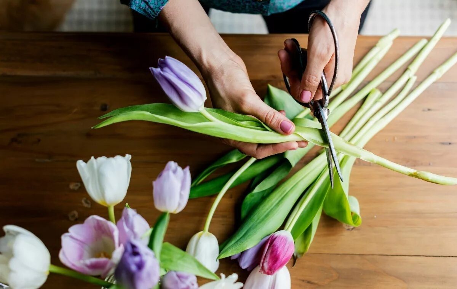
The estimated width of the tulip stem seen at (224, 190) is 6 mm.
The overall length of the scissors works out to 210 mm.
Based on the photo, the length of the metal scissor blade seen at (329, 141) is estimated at 95 mm.
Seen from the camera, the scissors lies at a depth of 668 mm.
